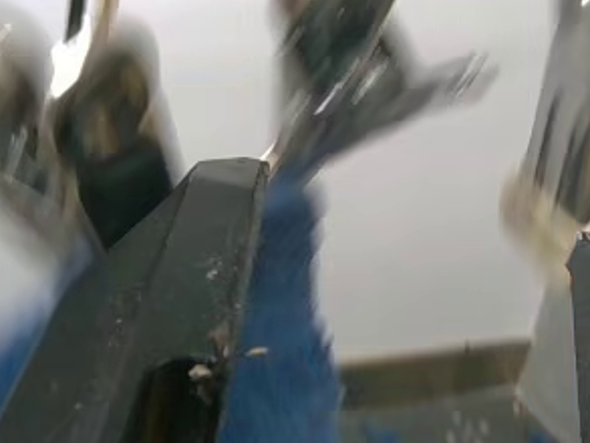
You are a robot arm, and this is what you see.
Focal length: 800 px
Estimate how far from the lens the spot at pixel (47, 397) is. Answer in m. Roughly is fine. About 0.06 m.
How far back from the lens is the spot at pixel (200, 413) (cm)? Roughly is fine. About 7 cm.
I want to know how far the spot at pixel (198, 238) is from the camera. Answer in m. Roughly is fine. About 0.08 m.
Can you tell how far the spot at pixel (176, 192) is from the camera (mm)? About 86 mm.
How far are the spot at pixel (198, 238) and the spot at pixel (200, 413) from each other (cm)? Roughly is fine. About 2 cm.
